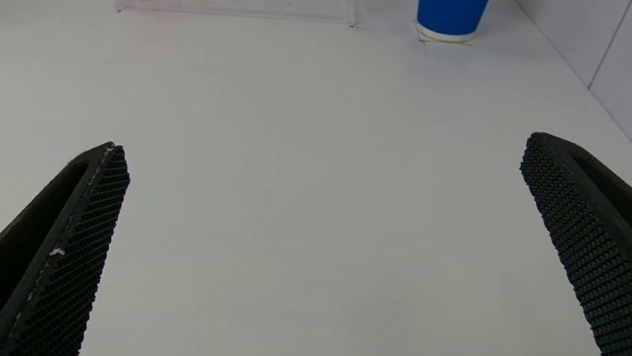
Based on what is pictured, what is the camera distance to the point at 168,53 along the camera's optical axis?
445mm

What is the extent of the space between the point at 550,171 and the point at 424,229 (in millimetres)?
196

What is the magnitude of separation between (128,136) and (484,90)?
0.29m

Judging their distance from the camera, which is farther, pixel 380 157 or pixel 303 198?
pixel 380 157

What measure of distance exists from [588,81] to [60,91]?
1.431ft

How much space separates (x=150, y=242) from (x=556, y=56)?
420 mm

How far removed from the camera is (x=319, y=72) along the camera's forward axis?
443mm

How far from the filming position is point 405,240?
300 mm

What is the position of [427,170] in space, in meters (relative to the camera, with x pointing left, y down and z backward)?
(-0.073, -0.005, -0.352)

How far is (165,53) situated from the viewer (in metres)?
0.44

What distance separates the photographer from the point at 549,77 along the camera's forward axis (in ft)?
1.55

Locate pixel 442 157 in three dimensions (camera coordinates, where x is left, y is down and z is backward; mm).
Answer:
(-85, -14, -365)

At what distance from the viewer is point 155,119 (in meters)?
0.37

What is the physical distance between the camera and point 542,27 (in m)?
0.55

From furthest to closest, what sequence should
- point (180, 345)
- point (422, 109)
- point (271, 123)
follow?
point (422, 109), point (271, 123), point (180, 345)

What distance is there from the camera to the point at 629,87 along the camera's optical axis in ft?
1.36

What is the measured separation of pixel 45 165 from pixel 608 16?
44.5 centimetres

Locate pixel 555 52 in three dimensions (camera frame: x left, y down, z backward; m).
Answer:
(-0.229, -0.121, -0.517)

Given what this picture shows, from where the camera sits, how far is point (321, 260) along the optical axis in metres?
0.28

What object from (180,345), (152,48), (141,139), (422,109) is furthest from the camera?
(152,48)

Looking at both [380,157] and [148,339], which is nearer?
[148,339]

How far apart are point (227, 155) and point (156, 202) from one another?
0.201 feet
